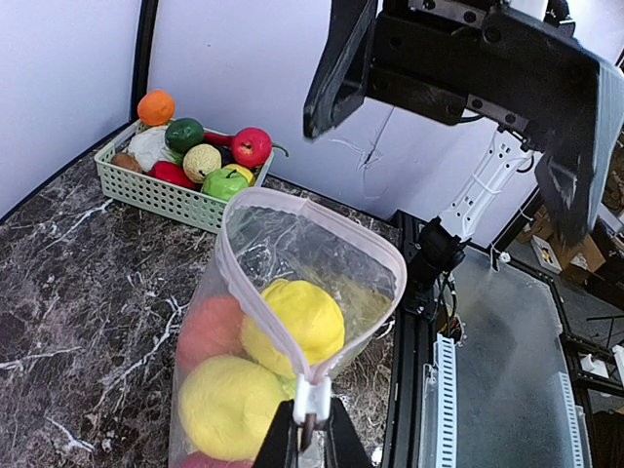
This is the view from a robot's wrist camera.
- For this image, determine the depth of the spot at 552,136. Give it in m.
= 0.125
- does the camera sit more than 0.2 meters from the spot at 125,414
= Yes.
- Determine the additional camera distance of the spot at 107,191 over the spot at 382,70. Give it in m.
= 0.388
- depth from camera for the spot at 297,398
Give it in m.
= 0.082
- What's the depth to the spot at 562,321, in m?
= 0.696
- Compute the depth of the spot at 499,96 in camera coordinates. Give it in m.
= 0.128
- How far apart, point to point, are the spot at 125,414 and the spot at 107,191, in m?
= 0.391
